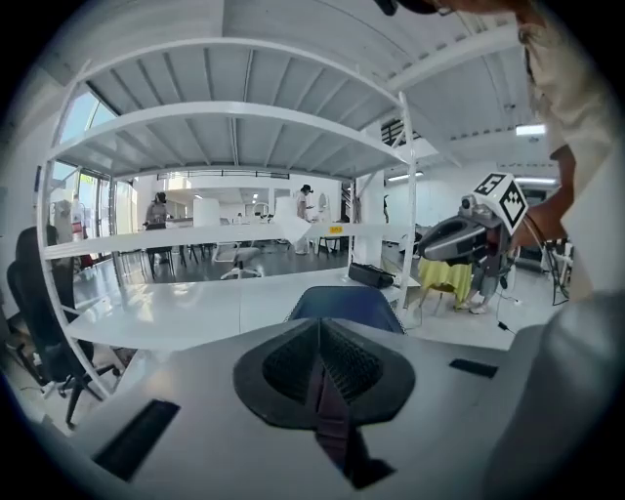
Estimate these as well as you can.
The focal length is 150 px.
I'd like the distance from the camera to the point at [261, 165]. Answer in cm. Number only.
89.5

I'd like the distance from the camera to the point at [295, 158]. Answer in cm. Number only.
82.8

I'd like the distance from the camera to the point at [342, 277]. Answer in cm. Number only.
110.9

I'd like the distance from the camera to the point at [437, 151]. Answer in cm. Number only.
229.6

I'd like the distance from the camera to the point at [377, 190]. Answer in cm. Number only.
123.0

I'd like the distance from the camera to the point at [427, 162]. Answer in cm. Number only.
305.9

